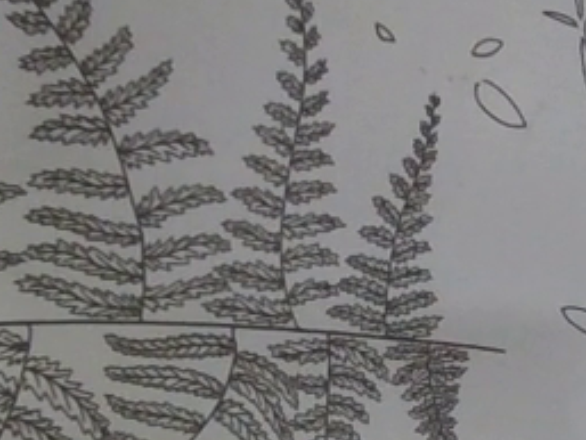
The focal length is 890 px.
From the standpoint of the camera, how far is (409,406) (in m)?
0.12

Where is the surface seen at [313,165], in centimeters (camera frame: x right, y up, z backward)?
(0.2, 0.7, -11.5)

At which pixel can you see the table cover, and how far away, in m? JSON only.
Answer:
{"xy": [194, 10], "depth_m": 0.108}

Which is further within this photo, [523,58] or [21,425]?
[523,58]

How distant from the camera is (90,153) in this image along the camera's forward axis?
104 millimetres

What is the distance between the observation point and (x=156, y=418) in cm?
10.9

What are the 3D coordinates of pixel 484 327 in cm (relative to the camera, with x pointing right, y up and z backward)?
(2.7, -1.5, -12.7)

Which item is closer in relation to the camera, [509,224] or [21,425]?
[21,425]

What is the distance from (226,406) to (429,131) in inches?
1.80

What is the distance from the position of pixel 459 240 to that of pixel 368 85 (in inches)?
1.00

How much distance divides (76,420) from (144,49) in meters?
0.04

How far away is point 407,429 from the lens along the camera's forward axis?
0.403ft

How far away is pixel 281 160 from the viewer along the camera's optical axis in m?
0.11

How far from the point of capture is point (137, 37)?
10.5 centimetres

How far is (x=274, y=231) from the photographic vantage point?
0.11 meters

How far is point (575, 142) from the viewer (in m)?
0.13

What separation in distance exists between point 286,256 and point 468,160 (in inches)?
1.18
